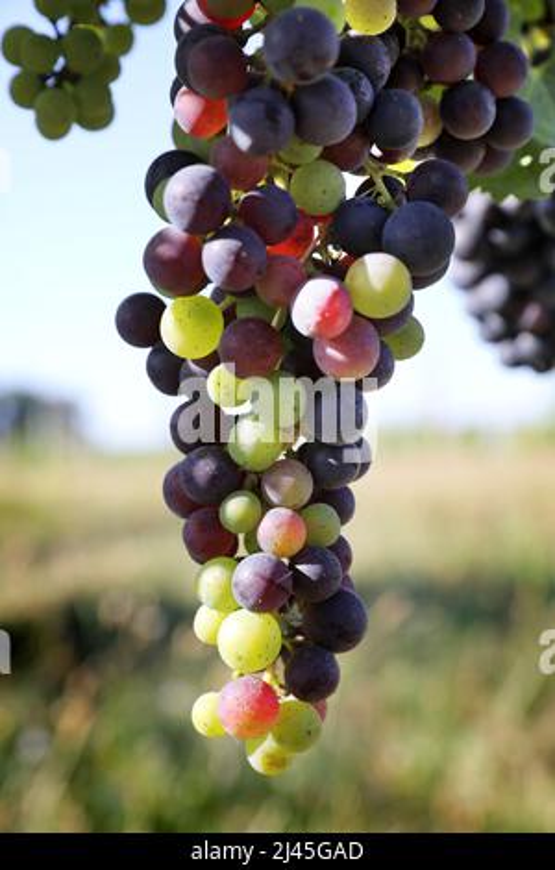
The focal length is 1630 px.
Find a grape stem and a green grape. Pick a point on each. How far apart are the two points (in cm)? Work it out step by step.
Grape stem: at (380, 184), depth ≈ 32.6 cm
Green grape: at (378, 285), depth ≈ 30.7 cm
Offset across the image ≈ 2.2 cm
Depth offset = 32.6 − 30.7 = 1.9 cm
Straight-line distance = √(offset across the image² + depth offset²) = √(2.2² + 1.9²) = 2.9 cm
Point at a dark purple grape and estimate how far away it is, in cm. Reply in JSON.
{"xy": [300, 47], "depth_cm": 28.9}
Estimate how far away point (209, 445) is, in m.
0.336
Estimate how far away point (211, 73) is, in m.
0.303
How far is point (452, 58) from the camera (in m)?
0.342
